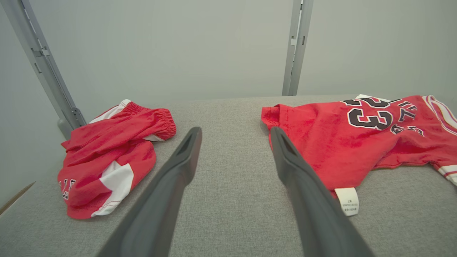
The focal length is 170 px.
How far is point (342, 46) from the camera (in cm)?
72.0
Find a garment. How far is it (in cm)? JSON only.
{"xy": [110, 159], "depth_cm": 24.8}
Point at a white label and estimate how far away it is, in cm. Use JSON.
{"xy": [346, 193], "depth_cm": 20.4}
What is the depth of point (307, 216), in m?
0.061
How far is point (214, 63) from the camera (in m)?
0.733
